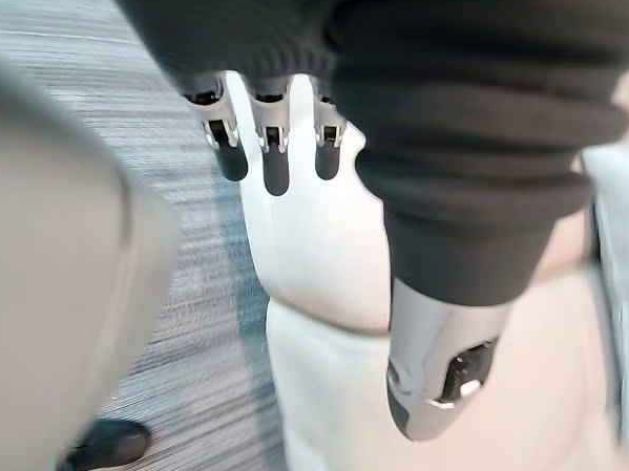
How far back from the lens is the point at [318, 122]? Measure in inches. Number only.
5.6
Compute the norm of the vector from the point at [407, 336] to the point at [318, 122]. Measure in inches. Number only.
4.2
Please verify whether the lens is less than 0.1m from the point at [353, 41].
yep
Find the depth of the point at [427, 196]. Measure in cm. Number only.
5.0
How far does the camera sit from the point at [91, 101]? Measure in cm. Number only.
52.0
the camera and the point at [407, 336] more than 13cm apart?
nope
